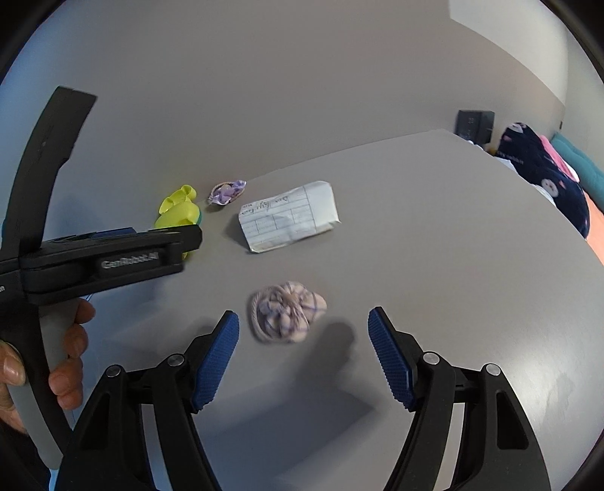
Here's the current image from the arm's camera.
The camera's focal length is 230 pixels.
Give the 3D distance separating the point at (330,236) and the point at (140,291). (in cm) 17.4
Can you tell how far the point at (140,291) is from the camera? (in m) 0.170
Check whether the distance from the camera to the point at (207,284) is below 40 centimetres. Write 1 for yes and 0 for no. 1
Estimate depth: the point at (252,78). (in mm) 172
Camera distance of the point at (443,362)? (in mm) 67
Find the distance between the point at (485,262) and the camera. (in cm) 14.3
